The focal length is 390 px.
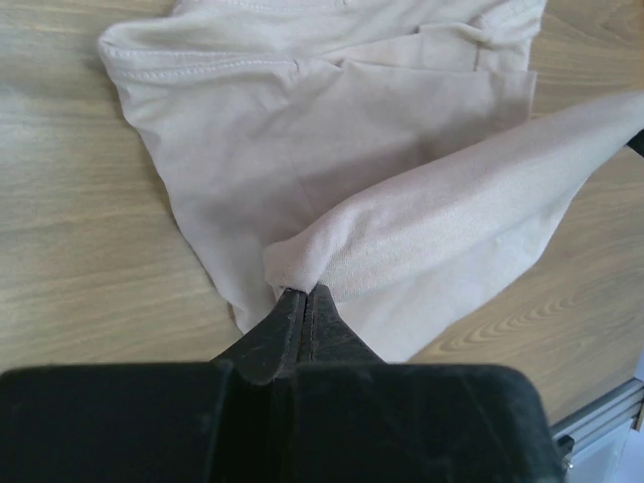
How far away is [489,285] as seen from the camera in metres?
0.311

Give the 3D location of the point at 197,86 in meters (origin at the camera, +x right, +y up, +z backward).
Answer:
(-0.061, 0.077, -0.188)

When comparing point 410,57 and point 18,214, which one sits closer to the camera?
point 18,214

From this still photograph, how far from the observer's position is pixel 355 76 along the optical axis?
0.745 feet

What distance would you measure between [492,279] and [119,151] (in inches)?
10.64

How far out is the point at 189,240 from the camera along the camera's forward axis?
8.18 inches

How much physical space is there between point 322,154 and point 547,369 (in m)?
0.403

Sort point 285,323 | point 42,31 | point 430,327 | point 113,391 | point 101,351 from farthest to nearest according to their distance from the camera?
point 430,327, point 101,351, point 42,31, point 285,323, point 113,391

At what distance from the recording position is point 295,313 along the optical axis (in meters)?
0.108

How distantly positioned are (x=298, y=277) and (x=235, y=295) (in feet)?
0.322

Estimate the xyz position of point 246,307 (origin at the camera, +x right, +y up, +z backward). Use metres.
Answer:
(-0.047, -0.036, -0.234)

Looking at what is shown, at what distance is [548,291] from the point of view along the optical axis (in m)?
0.408

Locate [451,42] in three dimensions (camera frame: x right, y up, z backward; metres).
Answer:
(0.082, 0.133, -0.254)

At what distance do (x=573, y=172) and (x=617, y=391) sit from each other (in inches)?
22.66

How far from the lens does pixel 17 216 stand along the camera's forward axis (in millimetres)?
168

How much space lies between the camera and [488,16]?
26.0cm

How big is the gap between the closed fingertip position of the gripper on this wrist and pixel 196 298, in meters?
0.097

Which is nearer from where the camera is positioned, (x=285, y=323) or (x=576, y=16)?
(x=285, y=323)

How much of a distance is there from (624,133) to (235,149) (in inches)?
7.79

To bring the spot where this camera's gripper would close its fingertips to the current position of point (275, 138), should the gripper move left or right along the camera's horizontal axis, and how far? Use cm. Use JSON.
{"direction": "left", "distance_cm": 2.1}

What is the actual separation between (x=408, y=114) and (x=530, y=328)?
0.286 metres

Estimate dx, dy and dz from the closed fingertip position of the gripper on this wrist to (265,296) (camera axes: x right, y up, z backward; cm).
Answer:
(-3.0, -1.3, -8.7)

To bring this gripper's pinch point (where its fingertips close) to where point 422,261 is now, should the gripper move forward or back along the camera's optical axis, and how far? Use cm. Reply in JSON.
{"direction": "forward", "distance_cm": 3.8}

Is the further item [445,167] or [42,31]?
[445,167]

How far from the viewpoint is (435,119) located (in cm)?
26.3

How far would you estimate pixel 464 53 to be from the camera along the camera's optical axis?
26.3 centimetres

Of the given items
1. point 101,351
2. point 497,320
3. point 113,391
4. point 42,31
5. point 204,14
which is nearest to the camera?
point 113,391
